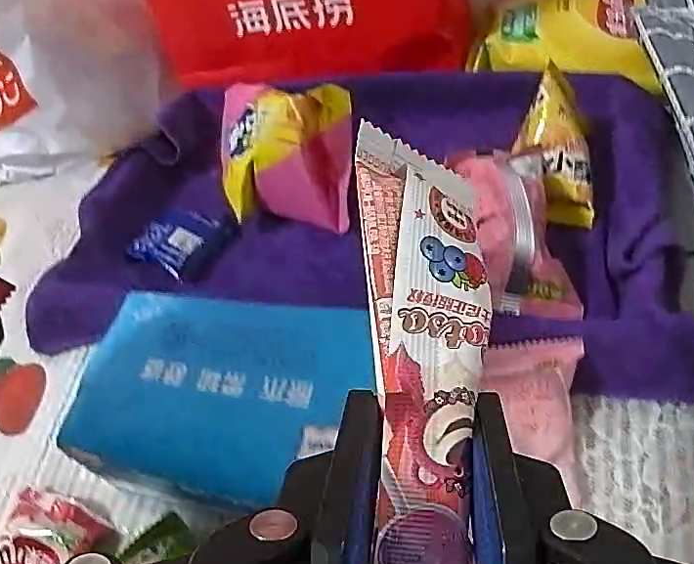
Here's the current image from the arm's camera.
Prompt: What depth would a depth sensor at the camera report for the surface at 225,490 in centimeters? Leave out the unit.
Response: 20.6

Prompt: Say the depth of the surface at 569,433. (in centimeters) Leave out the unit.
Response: 23.2

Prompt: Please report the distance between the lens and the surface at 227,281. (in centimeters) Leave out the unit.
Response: 34.9

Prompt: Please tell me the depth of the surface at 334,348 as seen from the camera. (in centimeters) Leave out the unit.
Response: 22.8

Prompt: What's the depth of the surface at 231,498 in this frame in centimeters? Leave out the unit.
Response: 20.7

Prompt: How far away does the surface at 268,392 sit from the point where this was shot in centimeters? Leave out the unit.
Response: 22.1

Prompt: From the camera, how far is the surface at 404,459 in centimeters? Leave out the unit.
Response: 10.3

